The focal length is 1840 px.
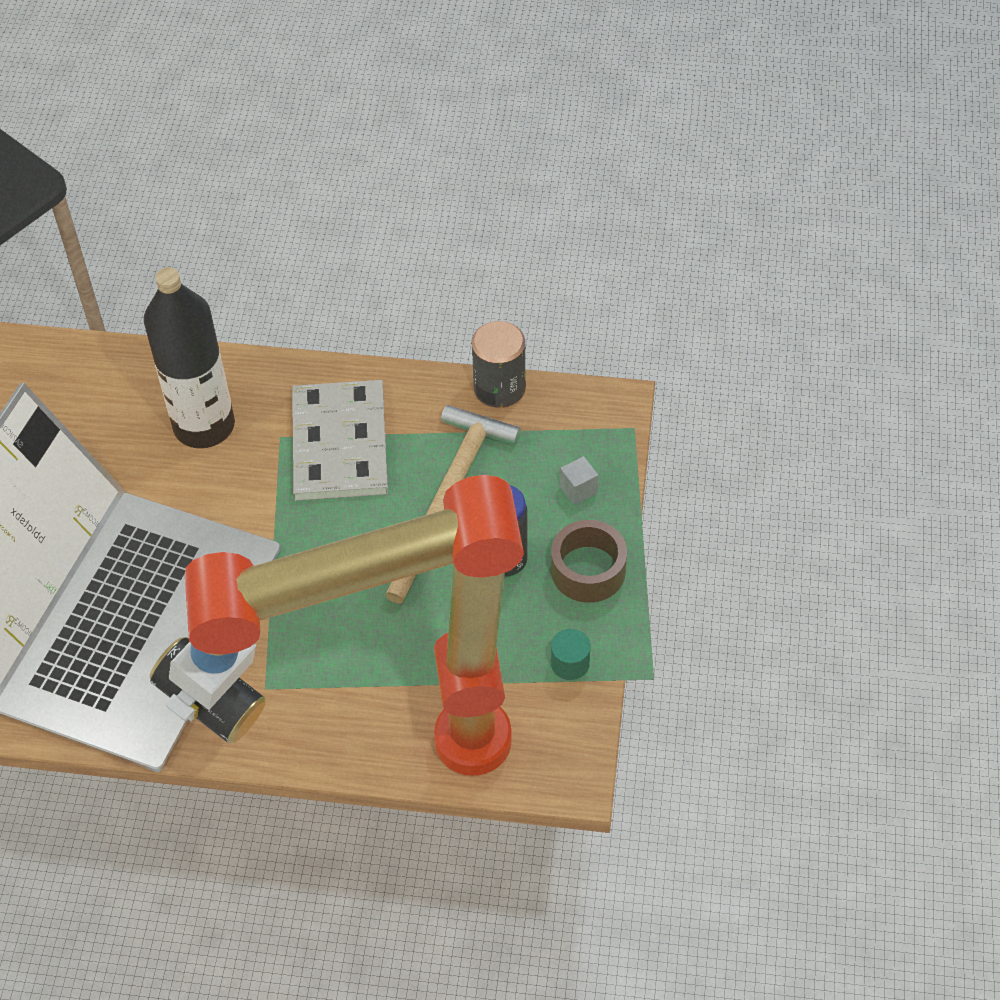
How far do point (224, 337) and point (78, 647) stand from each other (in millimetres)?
1290

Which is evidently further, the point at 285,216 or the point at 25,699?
the point at 285,216

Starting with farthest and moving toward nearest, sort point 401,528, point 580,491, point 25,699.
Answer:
point 580,491
point 25,699
point 401,528

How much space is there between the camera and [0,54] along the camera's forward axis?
402.4cm

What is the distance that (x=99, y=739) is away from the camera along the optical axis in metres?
2.30

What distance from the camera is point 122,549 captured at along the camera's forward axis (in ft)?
8.07

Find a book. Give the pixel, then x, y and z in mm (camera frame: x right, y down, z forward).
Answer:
(339, 440), at (-222, -82, 2549)

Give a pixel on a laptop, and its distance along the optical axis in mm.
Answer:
(92, 590), 2422 mm

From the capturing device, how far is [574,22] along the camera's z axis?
4054 mm

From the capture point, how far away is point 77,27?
13.352ft

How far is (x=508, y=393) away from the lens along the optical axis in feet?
8.43

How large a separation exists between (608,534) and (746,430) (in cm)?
105.7

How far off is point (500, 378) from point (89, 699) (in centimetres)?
70.1

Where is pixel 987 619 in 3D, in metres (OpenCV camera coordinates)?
(0.842, 0.206, 3.177)

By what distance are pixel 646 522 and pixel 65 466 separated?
3.976 feet

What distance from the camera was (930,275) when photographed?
142.60 inches

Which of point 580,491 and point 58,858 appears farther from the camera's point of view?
point 58,858

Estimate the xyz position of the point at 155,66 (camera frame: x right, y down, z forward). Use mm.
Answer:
(-748, -941, 3995)

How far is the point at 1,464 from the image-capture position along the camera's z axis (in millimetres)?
2345
